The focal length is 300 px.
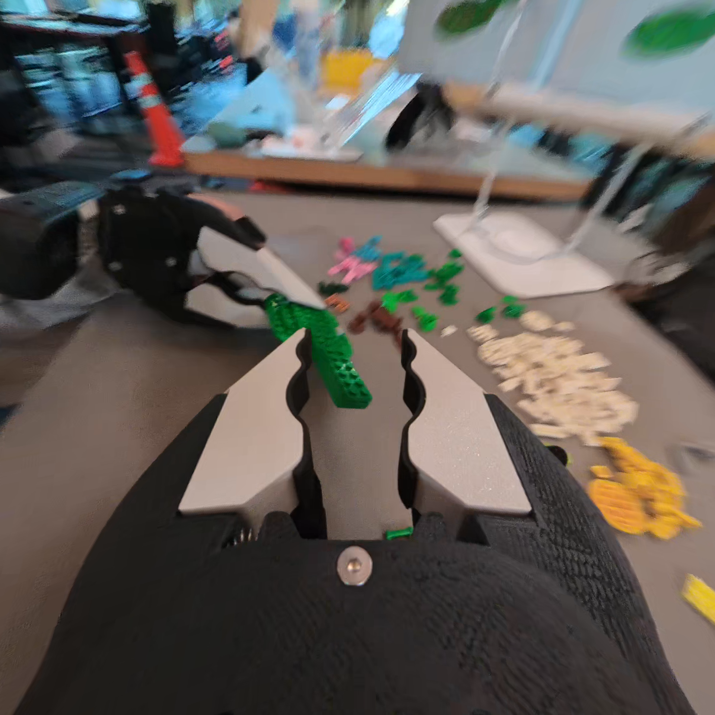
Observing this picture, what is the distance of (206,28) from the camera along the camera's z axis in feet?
13.581

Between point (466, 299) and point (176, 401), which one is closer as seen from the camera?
point (176, 401)

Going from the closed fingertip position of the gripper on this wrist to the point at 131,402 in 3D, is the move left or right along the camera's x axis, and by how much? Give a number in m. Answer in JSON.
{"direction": "left", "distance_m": 0.162}

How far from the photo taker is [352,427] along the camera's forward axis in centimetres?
22.1

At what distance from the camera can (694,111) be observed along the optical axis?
27.6cm

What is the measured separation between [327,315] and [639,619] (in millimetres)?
217

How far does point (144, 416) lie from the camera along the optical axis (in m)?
0.210

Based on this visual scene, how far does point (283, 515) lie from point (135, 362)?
0.804 feet

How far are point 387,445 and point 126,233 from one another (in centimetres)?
23.5

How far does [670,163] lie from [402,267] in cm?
212.6

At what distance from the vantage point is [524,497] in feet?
0.211

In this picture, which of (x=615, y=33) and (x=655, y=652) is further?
(x=615, y=33)

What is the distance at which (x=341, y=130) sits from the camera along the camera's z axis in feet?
1.855

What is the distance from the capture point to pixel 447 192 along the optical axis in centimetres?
56.9

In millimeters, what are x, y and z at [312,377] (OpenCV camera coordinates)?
(-38, 17, 249)

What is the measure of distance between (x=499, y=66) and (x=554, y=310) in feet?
0.907

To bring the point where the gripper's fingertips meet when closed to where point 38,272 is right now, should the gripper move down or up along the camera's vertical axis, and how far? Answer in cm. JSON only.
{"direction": "up", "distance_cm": 2.7}

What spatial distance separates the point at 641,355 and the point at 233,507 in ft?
1.322

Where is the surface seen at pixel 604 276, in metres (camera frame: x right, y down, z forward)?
(0.340, -0.111, 0.414)

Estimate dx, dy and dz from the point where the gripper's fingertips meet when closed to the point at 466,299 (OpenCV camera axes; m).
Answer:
(0.127, -0.054, 0.196)

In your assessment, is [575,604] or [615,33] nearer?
[575,604]

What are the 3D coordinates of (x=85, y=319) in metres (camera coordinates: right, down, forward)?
(-0.245, -0.034, 0.270)

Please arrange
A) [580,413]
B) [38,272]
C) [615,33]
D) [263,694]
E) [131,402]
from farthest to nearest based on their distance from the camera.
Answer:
[615,33]
[580,413]
[131,402]
[38,272]
[263,694]

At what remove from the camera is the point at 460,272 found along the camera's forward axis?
0.387 meters

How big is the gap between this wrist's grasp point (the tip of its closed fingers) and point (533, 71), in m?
0.384

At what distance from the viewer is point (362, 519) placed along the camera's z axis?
0.178 m

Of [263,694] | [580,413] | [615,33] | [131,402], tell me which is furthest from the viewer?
[615,33]
